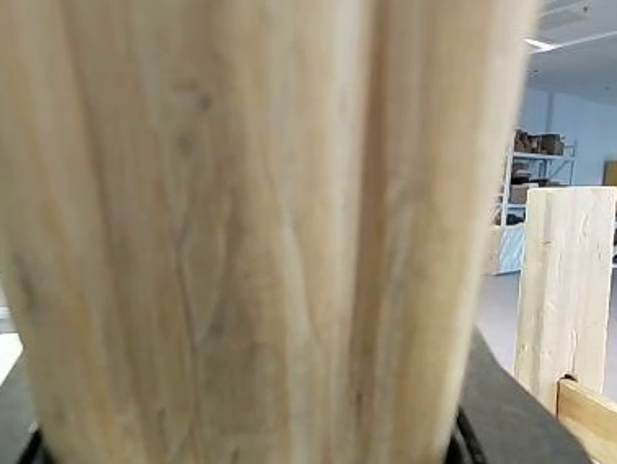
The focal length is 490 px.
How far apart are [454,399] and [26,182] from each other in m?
0.048

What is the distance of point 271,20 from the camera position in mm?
42

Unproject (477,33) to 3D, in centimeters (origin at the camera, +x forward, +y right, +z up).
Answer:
(4.4, 1.3, 1.6)

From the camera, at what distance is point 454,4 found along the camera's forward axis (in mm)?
43

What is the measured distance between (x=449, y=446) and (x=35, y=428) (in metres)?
0.047

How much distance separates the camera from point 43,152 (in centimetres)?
4.1

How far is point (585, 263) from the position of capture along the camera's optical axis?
28.6 centimetres

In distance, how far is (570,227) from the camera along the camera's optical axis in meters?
0.285

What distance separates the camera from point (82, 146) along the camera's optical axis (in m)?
0.041

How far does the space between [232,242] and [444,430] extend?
3.2cm

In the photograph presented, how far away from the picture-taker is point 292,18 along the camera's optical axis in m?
0.042

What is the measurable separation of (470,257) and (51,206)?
0.131 ft

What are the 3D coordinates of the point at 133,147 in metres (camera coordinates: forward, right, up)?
(0.041, -0.015, 0.007)

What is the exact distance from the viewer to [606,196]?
29.1 cm

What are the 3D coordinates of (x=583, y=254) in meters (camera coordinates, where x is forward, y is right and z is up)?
(0.286, 0.145, -0.013)

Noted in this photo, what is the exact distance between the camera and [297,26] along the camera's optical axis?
1.68 inches

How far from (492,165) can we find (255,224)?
0.022m
